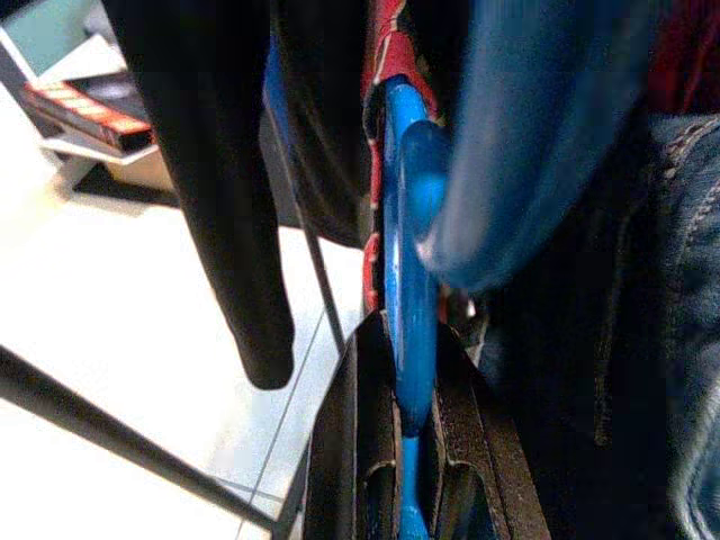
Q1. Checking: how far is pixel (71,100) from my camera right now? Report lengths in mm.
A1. 1028 mm

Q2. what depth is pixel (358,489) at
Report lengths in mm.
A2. 62 mm

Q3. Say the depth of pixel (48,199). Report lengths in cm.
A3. 118.3 cm

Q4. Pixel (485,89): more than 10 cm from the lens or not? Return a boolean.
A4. false

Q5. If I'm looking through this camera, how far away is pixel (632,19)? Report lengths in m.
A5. 0.063 m

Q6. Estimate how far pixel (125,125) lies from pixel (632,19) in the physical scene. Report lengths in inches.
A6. 44.6 in

